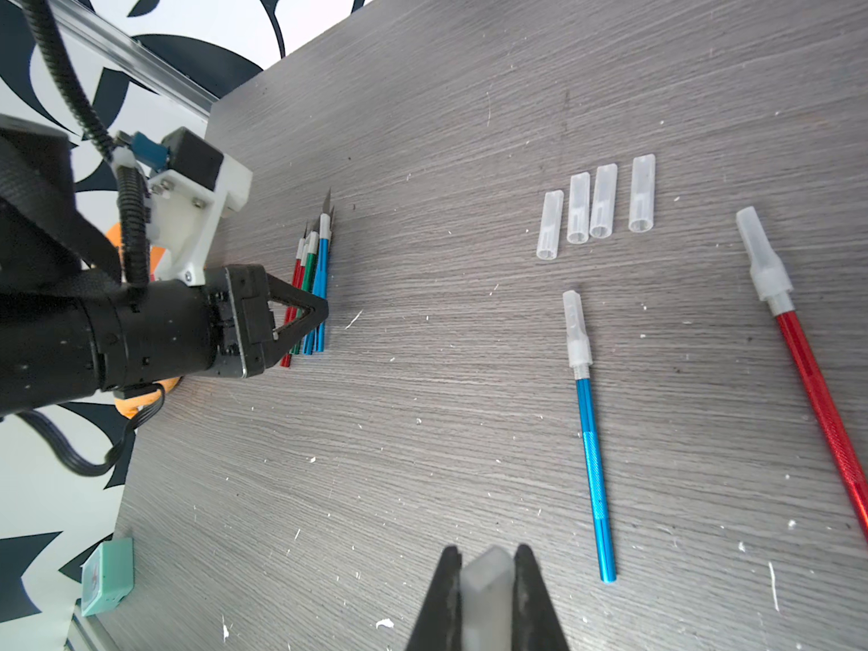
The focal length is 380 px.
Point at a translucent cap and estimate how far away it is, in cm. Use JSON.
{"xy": [767, 269], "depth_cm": 17.3}
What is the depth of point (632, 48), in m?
0.242
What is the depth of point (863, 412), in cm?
15.5
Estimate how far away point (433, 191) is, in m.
0.314
